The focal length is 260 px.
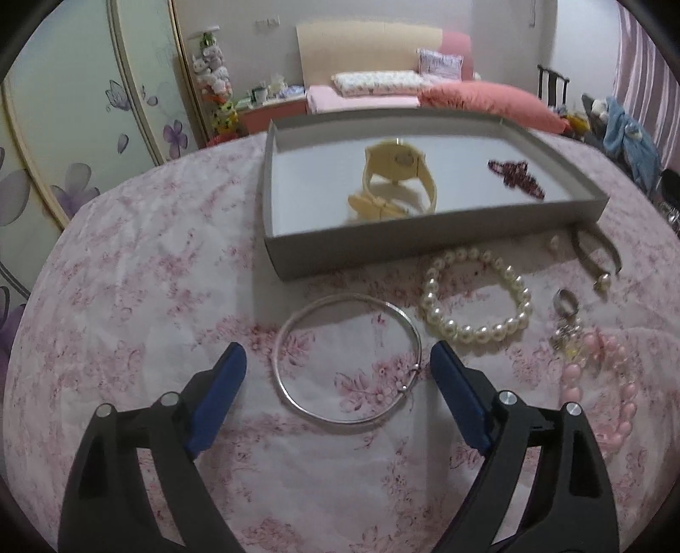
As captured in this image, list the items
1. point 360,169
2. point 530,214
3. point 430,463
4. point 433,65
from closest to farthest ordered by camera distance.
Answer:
point 430,463 → point 530,214 → point 360,169 → point 433,65

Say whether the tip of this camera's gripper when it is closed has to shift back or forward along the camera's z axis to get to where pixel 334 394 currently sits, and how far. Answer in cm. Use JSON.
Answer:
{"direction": "back", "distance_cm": 2.0}

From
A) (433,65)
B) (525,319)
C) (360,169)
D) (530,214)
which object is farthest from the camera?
(433,65)

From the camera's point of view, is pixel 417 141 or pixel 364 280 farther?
pixel 417 141

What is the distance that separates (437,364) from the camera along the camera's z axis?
10.3 cm

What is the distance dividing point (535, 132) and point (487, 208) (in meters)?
0.415

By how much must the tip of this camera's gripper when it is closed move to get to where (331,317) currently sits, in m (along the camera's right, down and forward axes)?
(-0.004, -0.014, 0.005)

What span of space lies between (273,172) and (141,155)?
4.260 ft

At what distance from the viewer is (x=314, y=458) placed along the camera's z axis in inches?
3.62

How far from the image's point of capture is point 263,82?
1.535 m

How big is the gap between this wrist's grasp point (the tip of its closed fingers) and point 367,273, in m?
0.046

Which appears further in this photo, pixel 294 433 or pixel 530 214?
pixel 530 214

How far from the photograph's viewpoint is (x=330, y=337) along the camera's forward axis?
12.8 cm

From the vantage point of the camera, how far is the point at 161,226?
0.203 m

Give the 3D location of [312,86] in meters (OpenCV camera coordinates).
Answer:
(-0.206, -1.449, 1.598)

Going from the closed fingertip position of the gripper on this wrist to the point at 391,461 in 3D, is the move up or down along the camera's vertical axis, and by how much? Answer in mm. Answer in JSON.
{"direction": "down", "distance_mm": 43}

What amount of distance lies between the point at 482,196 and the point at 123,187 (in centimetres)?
48.0

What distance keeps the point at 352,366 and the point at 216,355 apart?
7.2 centimetres

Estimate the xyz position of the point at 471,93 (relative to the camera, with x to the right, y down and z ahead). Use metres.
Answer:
(0.595, -0.833, 0.852)

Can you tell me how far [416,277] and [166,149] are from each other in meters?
1.628

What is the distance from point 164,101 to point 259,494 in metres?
1.857

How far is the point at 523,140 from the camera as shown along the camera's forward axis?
0.250 metres

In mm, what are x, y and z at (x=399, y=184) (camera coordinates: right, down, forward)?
(50, -77, 205)

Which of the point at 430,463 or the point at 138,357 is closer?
the point at 430,463

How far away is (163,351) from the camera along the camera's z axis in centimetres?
12.5

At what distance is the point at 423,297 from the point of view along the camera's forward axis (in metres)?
0.132

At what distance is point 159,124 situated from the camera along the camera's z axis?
103.7 centimetres
